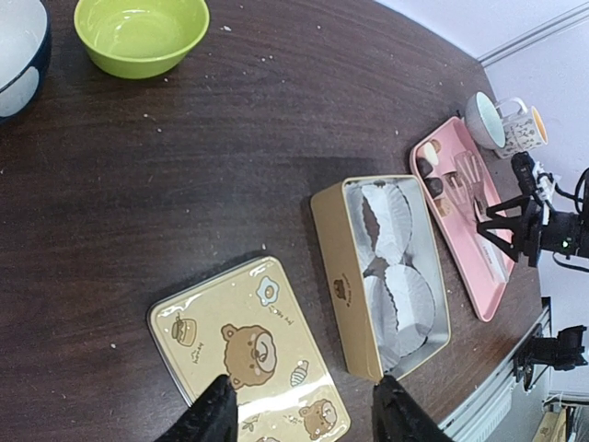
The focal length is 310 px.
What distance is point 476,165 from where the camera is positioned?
50.0 centimetres

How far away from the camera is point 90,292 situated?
185 millimetres

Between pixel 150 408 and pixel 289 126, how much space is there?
28.3cm

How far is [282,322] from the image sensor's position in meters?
0.25

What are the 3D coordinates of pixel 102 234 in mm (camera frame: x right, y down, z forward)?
(-148, 3, 197)

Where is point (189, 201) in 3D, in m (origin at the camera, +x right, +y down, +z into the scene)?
(-0.091, -0.023, 0.237)

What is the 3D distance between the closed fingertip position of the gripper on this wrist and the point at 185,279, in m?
0.16

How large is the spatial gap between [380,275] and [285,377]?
5.58 inches

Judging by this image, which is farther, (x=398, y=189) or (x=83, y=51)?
(x=398, y=189)

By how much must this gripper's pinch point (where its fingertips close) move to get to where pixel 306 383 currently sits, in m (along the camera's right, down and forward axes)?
(0.003, 0.080, 0.155)

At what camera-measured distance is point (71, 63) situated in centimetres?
19.3

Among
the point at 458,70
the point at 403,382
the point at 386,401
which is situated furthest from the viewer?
the point at 458,70

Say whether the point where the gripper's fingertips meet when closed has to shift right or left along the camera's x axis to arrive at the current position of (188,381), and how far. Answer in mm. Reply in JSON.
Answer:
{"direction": "left", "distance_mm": 85}

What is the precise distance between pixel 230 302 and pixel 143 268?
72 millimetres

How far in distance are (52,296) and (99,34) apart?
218 mm

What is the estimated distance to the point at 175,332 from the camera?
0.20 metres

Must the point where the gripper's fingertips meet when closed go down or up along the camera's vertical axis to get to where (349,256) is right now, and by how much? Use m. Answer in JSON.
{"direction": "up", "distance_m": 0.031}

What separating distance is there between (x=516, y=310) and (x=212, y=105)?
0.65 meters

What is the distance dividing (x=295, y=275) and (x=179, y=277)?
0.10 m

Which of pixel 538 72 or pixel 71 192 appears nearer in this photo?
pixel 71 192

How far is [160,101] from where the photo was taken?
0.23 meters

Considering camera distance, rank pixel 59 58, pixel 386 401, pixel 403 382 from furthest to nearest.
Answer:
1. pixel 403 382
2. pixel 59 58
3. pixel 386 401

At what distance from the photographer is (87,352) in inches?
6.89

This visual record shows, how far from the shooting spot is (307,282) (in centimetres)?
28.1

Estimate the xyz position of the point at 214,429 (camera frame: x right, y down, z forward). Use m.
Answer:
(-0.023, 0.053, 0.069)

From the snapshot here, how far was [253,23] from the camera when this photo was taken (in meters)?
0.30
